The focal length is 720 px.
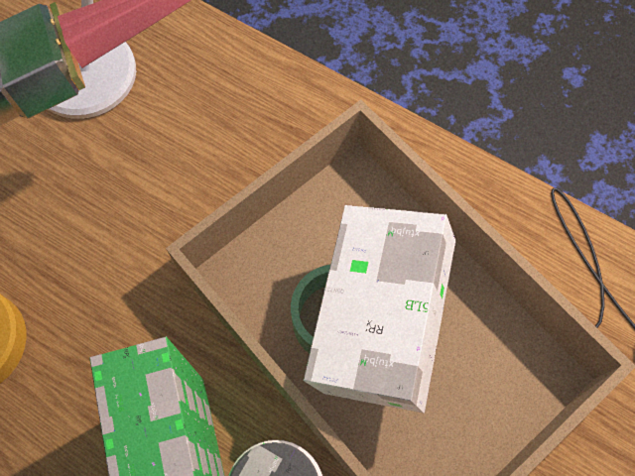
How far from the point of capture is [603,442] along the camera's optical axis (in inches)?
28.05

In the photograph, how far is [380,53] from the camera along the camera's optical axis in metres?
1.788

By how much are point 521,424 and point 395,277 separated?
21.7 centimetres

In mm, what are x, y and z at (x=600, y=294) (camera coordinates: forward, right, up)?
(766, 302, -60)

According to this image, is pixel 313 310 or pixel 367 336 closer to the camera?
pixel 367 336

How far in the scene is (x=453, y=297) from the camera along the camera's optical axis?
764 mm

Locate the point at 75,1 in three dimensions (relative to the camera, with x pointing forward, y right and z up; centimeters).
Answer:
(91.0, -30.6, 30.0)

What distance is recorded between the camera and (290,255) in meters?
0.782

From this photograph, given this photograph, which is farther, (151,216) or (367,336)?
(151,216)

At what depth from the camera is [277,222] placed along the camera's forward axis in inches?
31.34

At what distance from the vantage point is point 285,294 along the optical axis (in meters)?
0.766

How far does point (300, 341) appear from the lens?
732 mm

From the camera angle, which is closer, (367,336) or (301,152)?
(367,336)

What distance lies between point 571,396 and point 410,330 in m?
0.225

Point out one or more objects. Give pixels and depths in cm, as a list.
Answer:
- box (382,307): 63.0 cm

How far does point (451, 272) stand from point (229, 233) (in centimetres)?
24.3

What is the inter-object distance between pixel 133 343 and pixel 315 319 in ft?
0.628

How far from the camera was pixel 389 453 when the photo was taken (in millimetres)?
707
